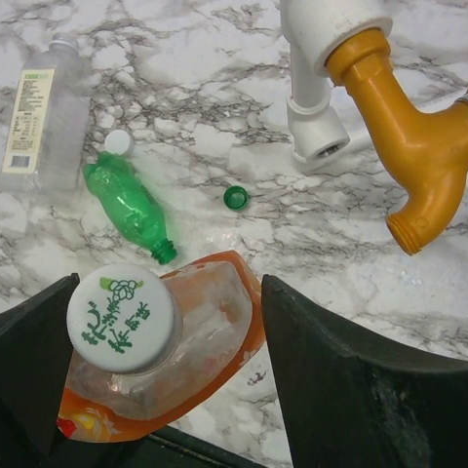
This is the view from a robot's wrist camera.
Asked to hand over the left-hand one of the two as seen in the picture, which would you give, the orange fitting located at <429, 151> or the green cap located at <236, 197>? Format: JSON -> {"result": "the green cap"}
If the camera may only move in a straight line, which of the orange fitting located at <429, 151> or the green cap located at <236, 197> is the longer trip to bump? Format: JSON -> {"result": "the green cap"}
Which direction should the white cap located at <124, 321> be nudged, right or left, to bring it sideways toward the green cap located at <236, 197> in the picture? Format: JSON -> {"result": "right"}
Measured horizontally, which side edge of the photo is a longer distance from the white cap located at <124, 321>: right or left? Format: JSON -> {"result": "right"}
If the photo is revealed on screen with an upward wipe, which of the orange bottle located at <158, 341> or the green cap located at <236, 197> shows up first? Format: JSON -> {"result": "the orange bottle"}
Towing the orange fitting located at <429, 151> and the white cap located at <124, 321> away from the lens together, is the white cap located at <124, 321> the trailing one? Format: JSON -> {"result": "yes"}
